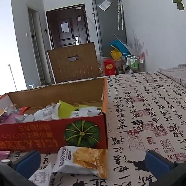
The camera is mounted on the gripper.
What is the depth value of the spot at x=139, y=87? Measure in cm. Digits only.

54.9

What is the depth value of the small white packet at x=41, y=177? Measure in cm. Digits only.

19.3

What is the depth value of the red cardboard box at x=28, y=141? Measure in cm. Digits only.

25.8

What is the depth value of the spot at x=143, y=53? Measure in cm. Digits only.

208.2

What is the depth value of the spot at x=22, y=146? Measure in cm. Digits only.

26.5

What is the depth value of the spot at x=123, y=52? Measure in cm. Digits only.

265.9

